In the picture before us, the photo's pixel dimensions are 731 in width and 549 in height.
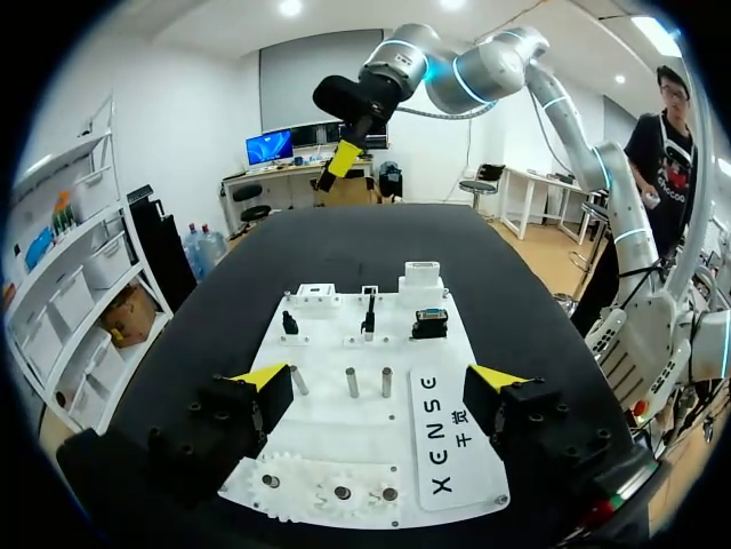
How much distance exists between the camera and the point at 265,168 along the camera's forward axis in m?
2.404

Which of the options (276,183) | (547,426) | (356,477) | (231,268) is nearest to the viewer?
(547,426)

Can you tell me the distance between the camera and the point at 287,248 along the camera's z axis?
513 mm

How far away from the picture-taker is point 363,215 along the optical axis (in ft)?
2.253

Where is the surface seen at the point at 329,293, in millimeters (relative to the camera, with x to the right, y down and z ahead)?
(-65, 19, 326)

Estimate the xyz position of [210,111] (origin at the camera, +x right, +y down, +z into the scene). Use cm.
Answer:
(-177.4, -179.4, 162.7)

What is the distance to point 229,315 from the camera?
0.323 metres

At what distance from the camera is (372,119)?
10.22 inches

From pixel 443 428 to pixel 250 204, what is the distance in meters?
3.112

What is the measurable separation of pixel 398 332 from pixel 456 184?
116.33 inches

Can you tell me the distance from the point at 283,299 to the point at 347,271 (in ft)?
0.408

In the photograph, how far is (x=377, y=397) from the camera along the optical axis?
209mm

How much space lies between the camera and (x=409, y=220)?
2.120ft

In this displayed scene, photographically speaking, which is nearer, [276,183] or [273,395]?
[273,395]

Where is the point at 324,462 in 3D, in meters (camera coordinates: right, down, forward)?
(-0.042, 0.148, 0.150)

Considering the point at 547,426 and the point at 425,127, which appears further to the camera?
the point at 425,127

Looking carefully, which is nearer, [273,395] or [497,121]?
[273,395]

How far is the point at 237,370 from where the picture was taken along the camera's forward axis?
23.7 centimetres

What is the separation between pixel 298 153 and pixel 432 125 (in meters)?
1.714

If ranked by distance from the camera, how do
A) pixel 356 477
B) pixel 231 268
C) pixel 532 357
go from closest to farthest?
pixel 356 477 < pixel 532 357 < pixel 231 268

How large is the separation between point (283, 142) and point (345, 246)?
2714 mm

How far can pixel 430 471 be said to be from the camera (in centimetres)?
14.5

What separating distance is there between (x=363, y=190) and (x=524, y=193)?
6.891ft
